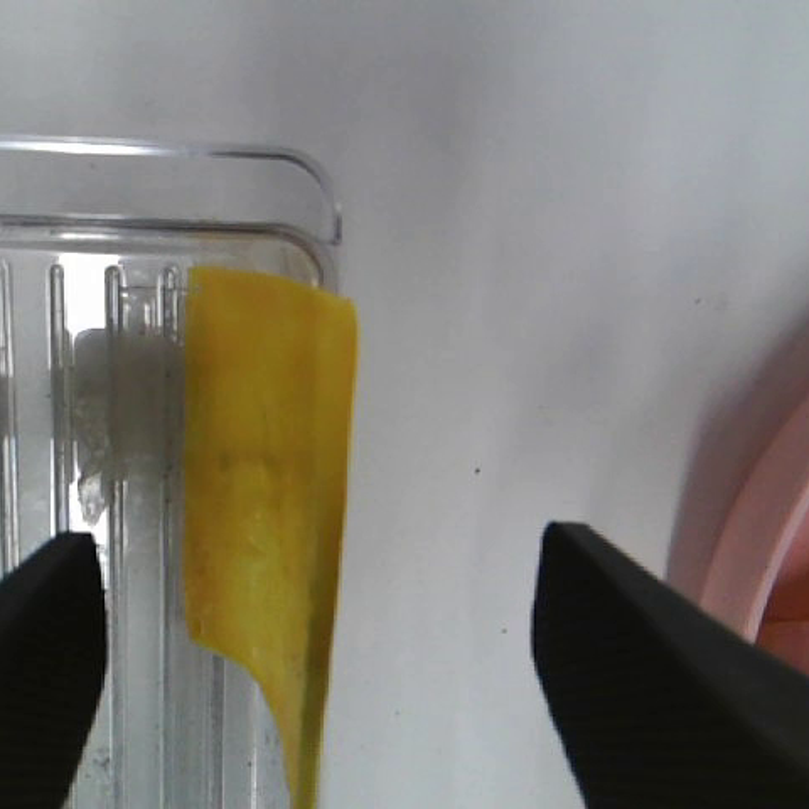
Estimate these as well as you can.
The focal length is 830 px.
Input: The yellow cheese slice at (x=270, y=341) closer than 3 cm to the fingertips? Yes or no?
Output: No.
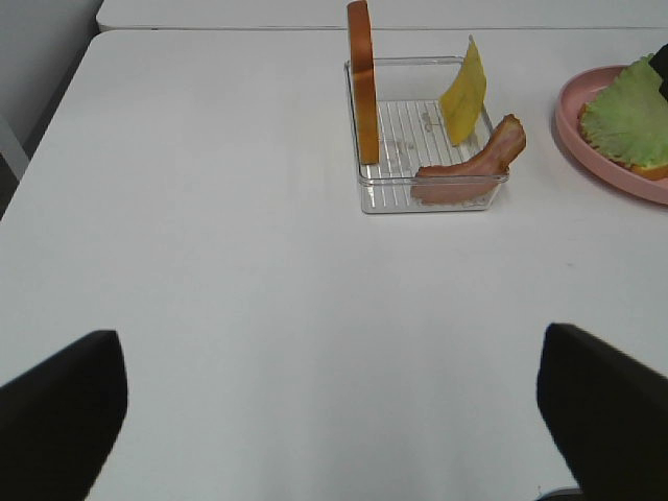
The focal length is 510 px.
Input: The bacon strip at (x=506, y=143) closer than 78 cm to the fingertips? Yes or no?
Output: Yes.
